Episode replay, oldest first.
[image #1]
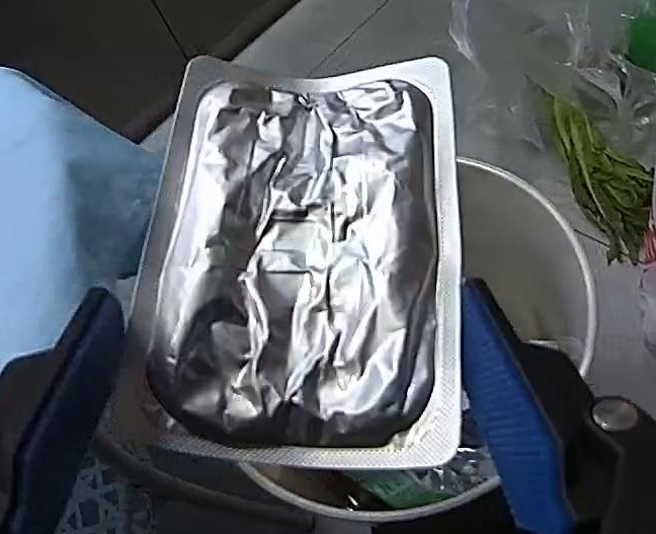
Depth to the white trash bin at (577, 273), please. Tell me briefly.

Somewhere near 28 cm.

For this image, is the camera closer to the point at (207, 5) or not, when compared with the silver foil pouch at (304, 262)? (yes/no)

No

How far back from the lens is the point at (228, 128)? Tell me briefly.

14 cm, roughly.

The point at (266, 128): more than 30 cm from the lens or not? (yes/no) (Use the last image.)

No

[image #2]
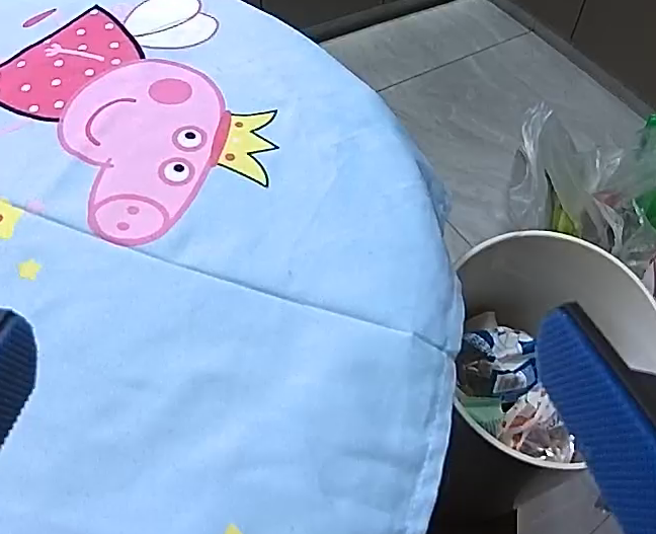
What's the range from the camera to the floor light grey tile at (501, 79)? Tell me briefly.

135 cm or so.

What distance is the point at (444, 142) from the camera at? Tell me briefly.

Somewhere near 122 cm.

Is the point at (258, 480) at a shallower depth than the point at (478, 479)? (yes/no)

Yes

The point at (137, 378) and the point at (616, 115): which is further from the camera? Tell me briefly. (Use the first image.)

Probably the point at (616, 115).

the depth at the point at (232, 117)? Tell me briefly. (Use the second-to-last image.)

Its depth is about 14 cm.

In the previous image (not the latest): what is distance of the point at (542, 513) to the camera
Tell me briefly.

8 cm, roughly.

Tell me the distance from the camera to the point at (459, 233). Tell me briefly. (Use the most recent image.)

Approximately 109 cm.

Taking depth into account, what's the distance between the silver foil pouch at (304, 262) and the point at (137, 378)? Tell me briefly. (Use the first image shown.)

Around 4 cm.

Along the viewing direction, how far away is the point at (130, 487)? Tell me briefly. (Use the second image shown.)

I'd estimate 25 cm.

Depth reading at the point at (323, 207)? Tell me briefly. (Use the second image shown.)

Its depth is about 35 cm.

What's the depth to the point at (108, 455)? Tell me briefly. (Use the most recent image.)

Depth: 26 cm.

